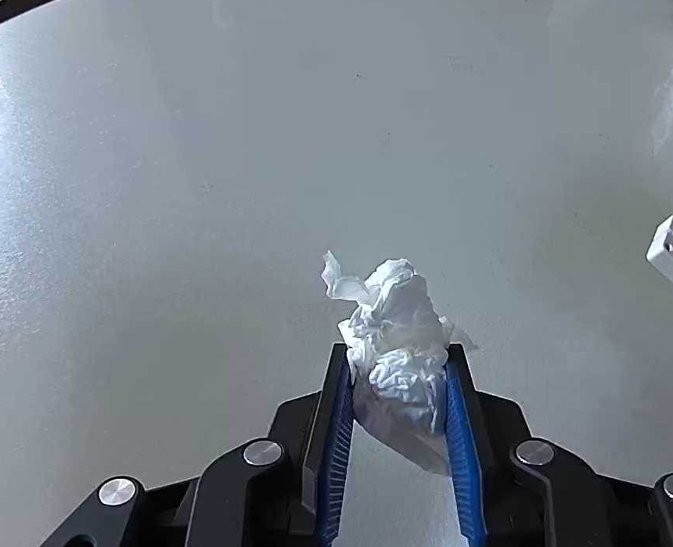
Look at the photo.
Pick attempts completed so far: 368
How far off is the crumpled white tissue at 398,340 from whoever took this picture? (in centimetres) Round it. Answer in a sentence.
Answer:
The depth of the crumpled white tissue at 398,340 is 11 centimeters.
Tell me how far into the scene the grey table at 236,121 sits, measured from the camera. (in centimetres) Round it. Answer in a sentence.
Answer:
Looking through the camera, the grey table at 236,121 is about 22 centimeters away.
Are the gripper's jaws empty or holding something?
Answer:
The jaws are holding a crumpled white item.
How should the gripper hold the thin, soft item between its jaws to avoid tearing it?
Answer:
With a light, gentle squeeze
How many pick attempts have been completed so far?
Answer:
368 pick attempts
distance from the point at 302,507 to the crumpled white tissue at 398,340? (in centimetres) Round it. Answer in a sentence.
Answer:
A string stretched from the point at 302,507 to the crumpled white tissue at 398,340 would measure 5 centimeters.
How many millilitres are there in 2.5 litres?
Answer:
2,500 millilitres
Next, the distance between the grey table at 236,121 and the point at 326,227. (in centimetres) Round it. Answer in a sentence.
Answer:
Measured in 3D, the distance from the grey table at 236,121 to the point at 326,227 is 7 centimeters.
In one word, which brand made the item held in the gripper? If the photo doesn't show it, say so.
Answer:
Unknown
